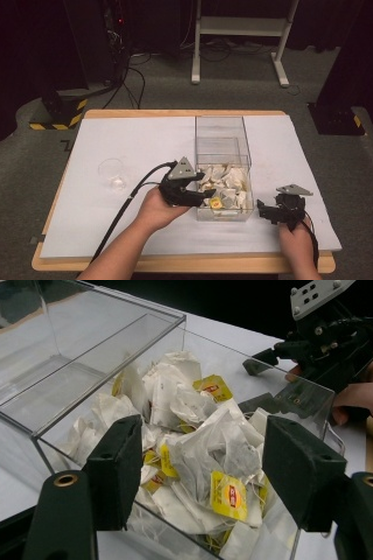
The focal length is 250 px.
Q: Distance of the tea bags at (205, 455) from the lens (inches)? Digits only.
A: 6.7
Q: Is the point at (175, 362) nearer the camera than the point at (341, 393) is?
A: Yes.
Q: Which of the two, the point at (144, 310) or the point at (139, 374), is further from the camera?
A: point at (144, 310)
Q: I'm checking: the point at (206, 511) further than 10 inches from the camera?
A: No.
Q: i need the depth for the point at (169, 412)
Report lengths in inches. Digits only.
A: 7.8
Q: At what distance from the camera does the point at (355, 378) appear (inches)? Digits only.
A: 9.5
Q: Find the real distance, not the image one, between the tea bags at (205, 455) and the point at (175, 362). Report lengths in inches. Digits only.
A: 3.7
